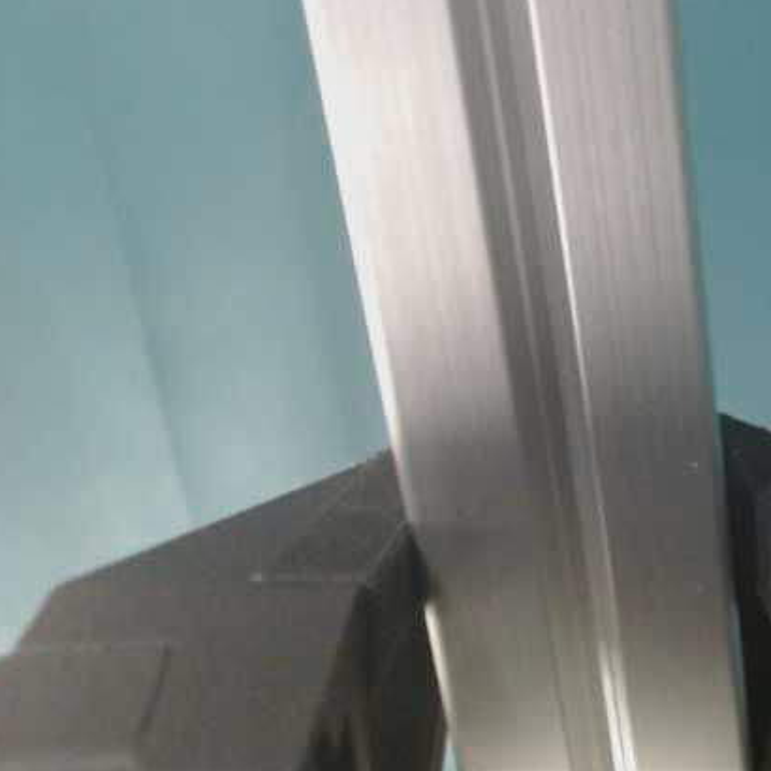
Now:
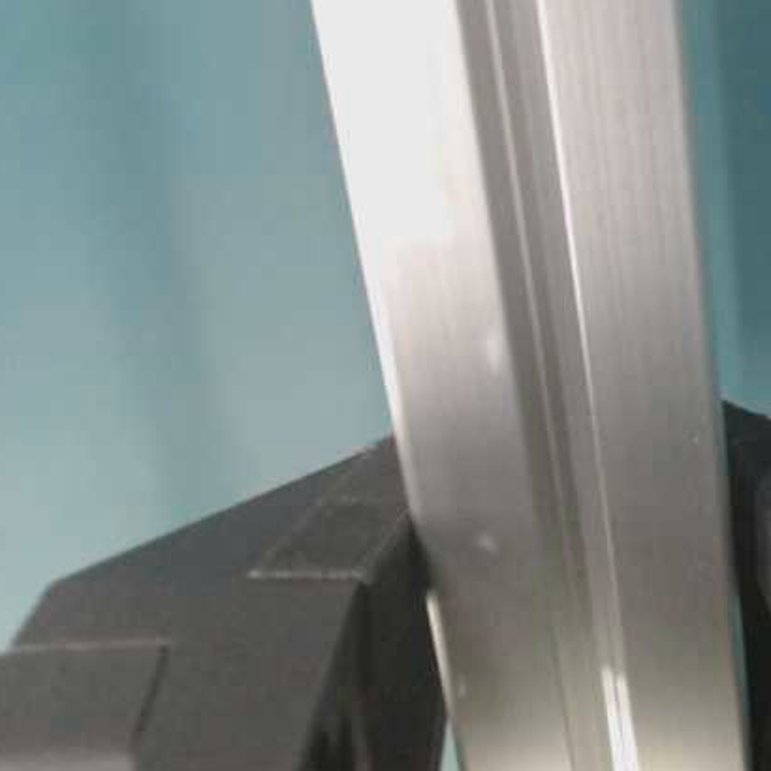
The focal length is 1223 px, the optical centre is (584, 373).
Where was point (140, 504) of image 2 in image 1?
[312, 328]
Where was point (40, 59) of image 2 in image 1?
[270, 52]
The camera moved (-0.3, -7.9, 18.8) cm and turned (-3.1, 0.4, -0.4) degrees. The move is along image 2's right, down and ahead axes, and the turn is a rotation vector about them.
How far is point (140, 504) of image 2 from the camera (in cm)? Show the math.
Match in image 1: (312, 328)
Lens distortion: small
With the camera's turn undone = (312, 328) rotated by (3.1, -0.4, 0.4) degrees = (303, 259)
Disparity in y = 259 - 504 = -245 px
Pixels from centre = 259 - 373 = -114 px
Depth = (focal length * move down - pixels from centre * move ahead) / disparity = (1223 * (-7.9) - (-114) * 18.8) / (-245) = (-9661.7 - (-2143.2)) / (-245) = -7518.5 / (-245) = 30.7 cm
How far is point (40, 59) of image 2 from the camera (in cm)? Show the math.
Match in image 1: (270, 52)
Lens distortion: small
With the camera's turn undone = (270, 52) rotated by (3.1, -0.4, 0.4) degrees = (258, -23)
Disparity in x = 258 - 40 = 218 px
Pixels from centre = 258 - 584 = -326 px
Depth = (focal length * move right - pixels from centre * move ahead) / disparity = (1223 * (-0.3) - (-326) * 18.8) / 218 = (-366.9 - (-6128.8)) / 218 = 5761.9 / 218 = 26.4 cm
